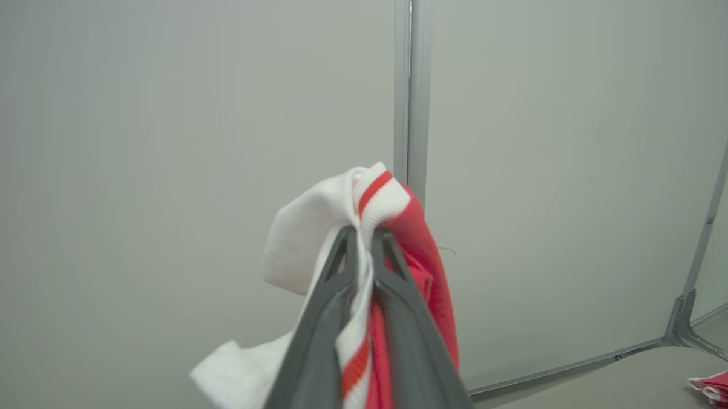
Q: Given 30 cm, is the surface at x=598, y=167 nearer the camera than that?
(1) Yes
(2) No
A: (2)
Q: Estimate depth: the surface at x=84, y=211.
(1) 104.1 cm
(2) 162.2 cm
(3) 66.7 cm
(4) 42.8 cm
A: (4)
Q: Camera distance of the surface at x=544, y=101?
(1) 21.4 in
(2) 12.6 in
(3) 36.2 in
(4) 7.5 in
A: (1)
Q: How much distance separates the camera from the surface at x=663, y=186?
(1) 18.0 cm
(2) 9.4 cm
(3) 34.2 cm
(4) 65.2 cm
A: (4)
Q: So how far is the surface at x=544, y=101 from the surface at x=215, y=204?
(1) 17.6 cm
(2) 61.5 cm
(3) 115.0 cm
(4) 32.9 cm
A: (2)
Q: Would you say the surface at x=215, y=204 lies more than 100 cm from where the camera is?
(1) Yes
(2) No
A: (2)
